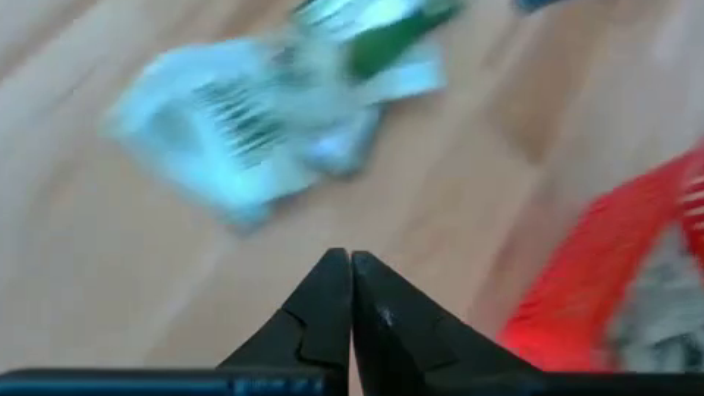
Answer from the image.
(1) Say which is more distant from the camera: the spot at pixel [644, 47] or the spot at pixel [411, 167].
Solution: spot at pixel [644, 47]
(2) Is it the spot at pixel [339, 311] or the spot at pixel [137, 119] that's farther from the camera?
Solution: spot at pixel [137, 119]
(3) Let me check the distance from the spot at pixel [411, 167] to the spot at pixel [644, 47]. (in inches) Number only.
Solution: 7.1
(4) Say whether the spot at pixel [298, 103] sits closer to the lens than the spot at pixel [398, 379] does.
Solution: Nope.
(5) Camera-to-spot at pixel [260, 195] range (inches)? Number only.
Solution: 6.4
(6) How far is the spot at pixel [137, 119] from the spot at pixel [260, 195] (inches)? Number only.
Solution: 1.9
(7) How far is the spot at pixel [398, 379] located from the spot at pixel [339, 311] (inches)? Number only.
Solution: 0.5
